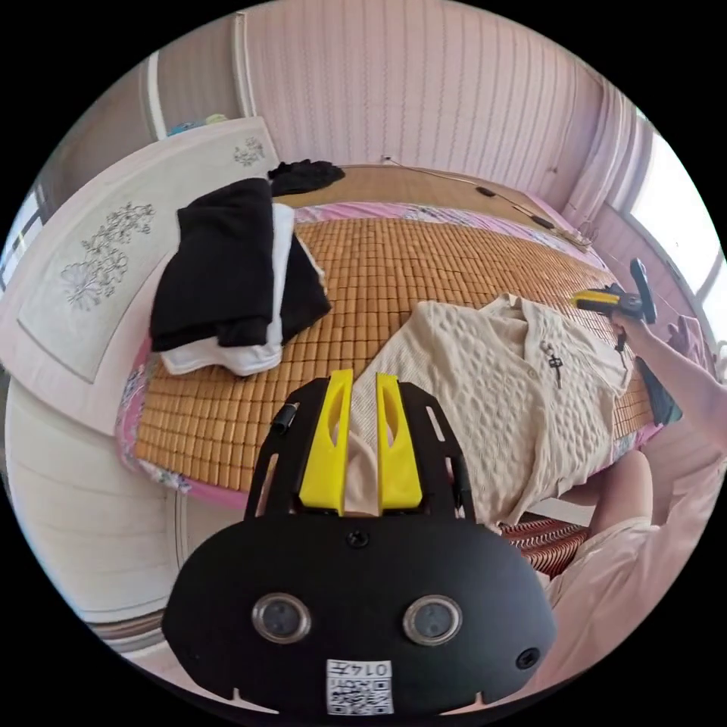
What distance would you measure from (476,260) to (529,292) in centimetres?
21.2

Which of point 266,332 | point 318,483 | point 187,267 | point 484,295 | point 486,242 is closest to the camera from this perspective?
point 318,483

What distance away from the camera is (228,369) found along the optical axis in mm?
391

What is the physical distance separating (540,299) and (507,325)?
271 millimetres

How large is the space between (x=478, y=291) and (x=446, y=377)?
32.4 centimetres

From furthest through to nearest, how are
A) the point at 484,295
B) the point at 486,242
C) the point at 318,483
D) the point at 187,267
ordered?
the point at 486,242 > the point at 484,295 > the point at 187,267 > the point at 318,483

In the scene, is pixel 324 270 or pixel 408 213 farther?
pixel 408 213

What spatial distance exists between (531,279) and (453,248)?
0.309m

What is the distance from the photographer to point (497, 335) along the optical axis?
1.497ft

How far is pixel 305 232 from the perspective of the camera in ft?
2.258

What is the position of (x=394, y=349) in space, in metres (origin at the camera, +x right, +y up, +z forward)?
(0.054, 0.044, 0.435)

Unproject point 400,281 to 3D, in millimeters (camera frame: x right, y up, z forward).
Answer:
(88, 242, 545)

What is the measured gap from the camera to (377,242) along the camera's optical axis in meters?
0.639

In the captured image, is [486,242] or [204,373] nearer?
[204,373]

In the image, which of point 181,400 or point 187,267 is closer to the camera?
point 187,267

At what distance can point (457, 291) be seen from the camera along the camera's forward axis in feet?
1.767

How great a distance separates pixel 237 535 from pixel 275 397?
0.365m

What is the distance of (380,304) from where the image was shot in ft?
1.658

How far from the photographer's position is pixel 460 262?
1.981 ft

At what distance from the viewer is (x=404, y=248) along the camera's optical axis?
0.625 metres

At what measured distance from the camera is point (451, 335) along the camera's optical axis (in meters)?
0.447

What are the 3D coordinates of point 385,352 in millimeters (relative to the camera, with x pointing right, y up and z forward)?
(37, 37, 430)

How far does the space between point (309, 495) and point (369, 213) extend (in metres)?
0.998
